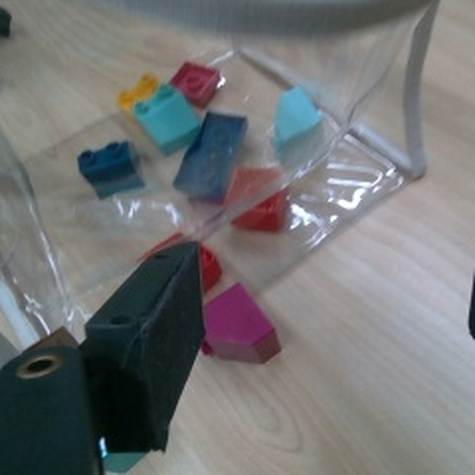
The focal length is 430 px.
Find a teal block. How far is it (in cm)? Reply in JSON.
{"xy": [165, 115], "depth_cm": 29.2}
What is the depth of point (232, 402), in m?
0.212
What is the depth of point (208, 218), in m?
0.273
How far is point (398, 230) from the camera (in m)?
0.260
